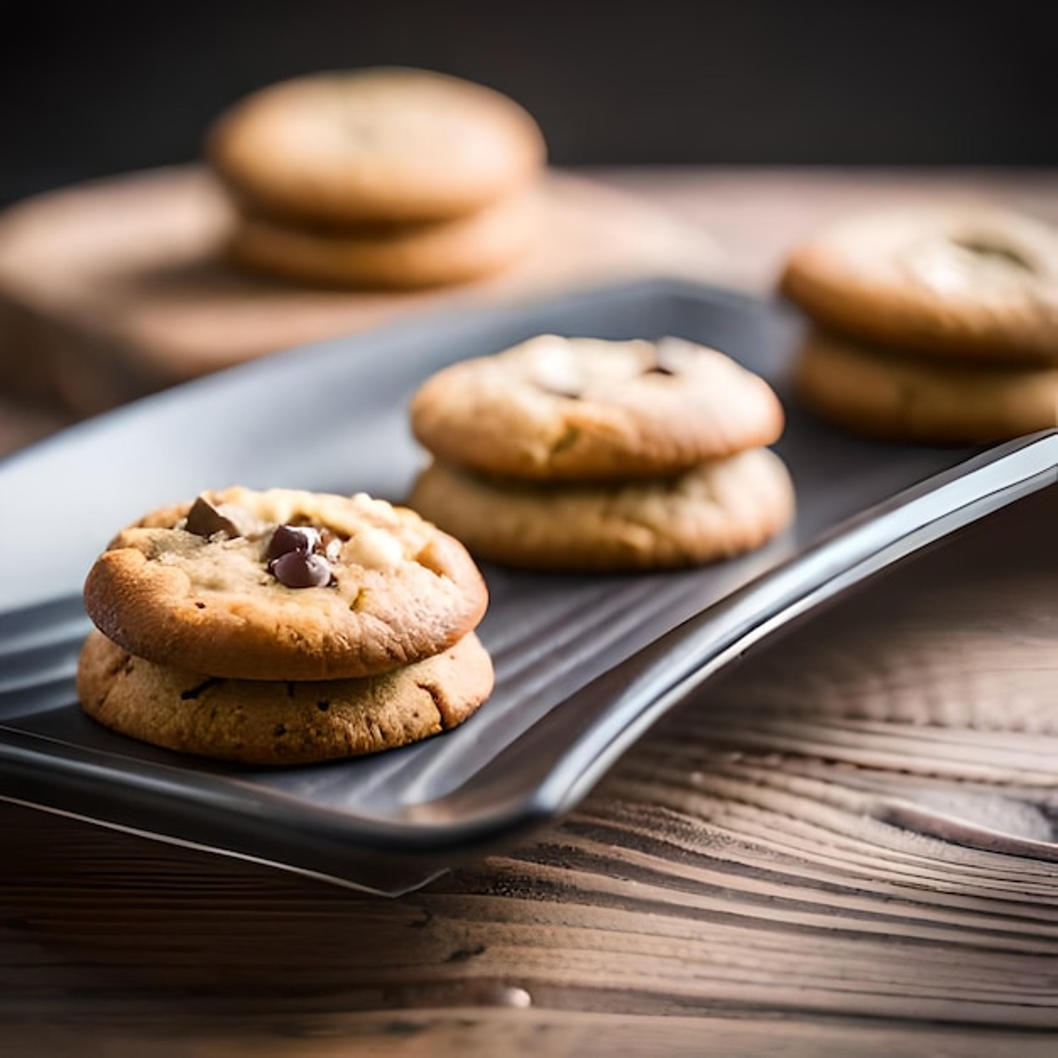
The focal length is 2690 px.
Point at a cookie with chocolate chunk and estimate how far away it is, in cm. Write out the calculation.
Pixel: (281, 707)
Opposite edges: (81, 703), (487, 697)
Apparent size = √((487 − 81)² + (703 − 697)²) = 406 px
Real size ≈ 6.4 cm
Distance from the camera = focal length × real size ÷ apparent size = 2690 × 6.4 ÷ 406 = 42.4 cm
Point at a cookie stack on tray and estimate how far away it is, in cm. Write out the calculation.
Pixel: (284, 629)
Opposite edges: (88, 636), (477, 622)
Apparent size = √((477 − 88)² + (636 − 622)²) = 389 px
Real size ≈ 6.2 cm
Distance from the camera = focal length × real size ÷ apparent size = 2690 × 6.2 ÷ 389 = 42.9 cm
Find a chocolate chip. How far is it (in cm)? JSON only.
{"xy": [212, 519], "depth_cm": 44.9}
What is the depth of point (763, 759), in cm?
45.6
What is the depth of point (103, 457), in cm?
51.8
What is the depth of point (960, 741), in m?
0.46
